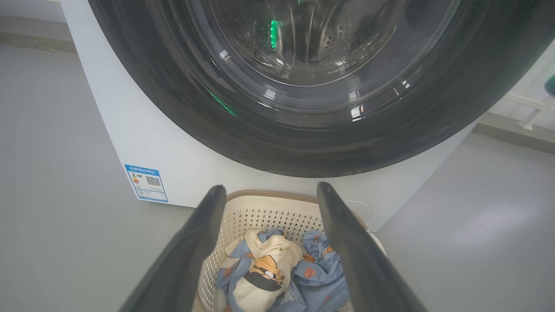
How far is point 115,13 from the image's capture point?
219 millimetres

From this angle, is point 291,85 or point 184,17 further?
point 291,85

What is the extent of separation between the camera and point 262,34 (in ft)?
0.966

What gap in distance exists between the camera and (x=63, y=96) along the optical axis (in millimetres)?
764

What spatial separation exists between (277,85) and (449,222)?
0.702 meters

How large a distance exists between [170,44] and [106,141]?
1.836ft

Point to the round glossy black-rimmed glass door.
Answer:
(304, 142)

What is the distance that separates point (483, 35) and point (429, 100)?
0.081m

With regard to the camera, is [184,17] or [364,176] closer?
[184,17]

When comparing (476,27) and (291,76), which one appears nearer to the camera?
(476,27)

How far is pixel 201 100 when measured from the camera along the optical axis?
0.288 m

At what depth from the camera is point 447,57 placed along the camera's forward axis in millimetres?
236

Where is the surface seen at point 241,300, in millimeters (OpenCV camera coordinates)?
(-56, 205, 323)

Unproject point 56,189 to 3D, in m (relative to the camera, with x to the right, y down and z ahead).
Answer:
(-0.541, 0.056, 0.497)

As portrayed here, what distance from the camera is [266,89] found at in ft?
1.044

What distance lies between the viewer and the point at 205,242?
0.080m

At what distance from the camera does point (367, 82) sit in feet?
0.987

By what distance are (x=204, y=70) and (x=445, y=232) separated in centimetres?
76.5
